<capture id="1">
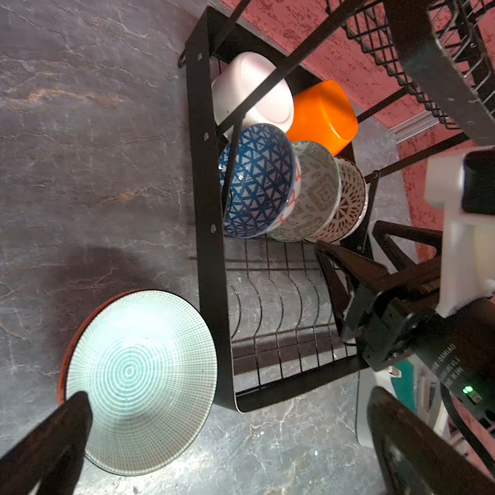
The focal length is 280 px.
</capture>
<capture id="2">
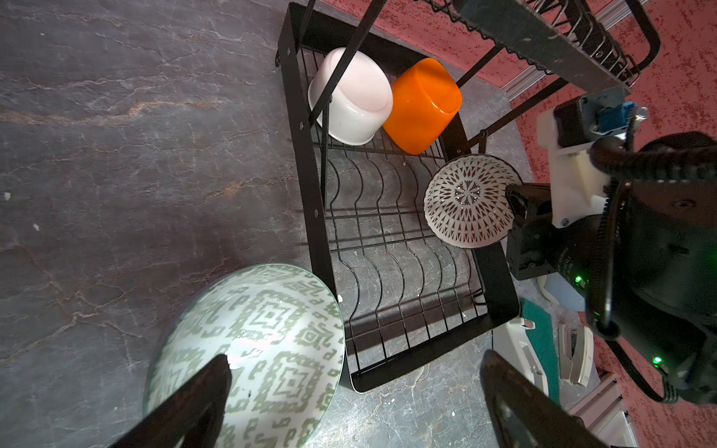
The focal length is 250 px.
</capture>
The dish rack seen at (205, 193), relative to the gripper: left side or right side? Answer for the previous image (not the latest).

Left.

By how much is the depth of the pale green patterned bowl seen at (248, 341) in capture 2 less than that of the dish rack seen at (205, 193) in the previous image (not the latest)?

114 mm.

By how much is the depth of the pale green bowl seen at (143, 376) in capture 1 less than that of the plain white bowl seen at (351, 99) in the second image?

56 mm.

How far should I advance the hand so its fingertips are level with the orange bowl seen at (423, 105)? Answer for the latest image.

Roughly 300 mm.

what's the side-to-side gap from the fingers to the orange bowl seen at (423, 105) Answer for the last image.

94 mm to the right.

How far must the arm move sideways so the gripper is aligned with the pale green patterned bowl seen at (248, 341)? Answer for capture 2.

73 mm to the left.

